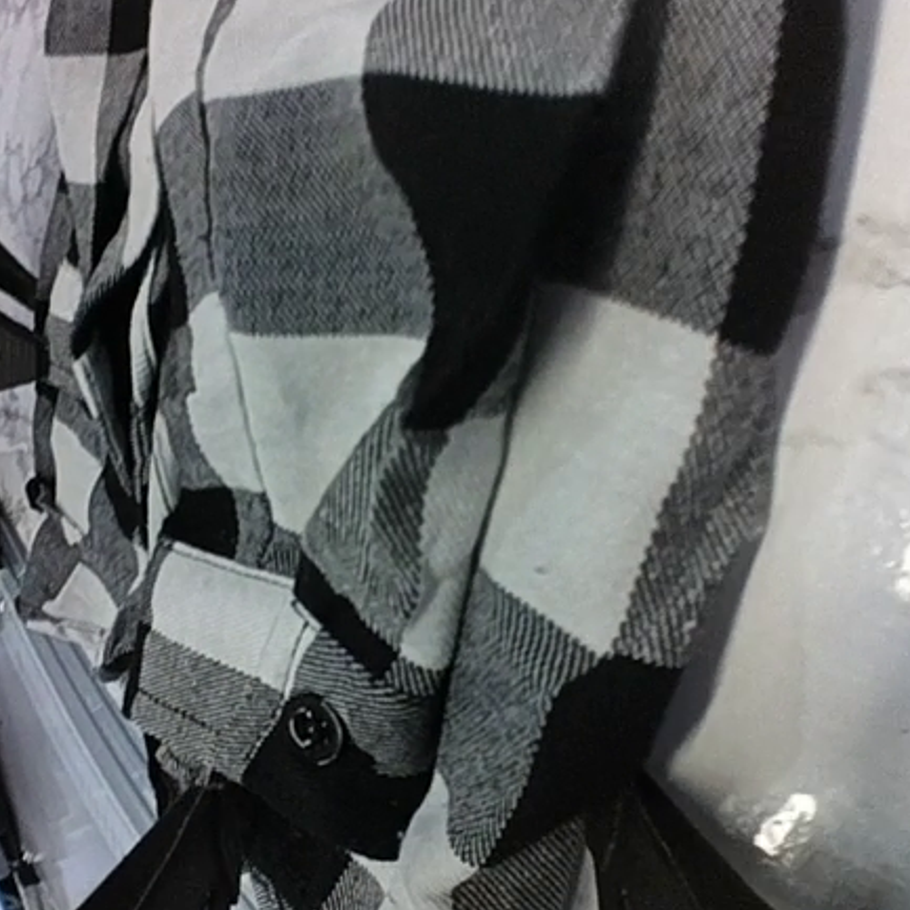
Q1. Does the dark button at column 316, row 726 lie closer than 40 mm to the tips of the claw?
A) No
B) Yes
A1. B

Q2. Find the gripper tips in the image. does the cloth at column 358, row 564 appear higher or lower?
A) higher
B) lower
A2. A

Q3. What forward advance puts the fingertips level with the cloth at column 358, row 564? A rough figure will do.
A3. 21 mm.

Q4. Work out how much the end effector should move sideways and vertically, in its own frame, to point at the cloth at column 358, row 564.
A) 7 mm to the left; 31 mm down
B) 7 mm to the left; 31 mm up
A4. B

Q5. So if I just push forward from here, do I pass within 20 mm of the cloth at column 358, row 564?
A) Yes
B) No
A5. B

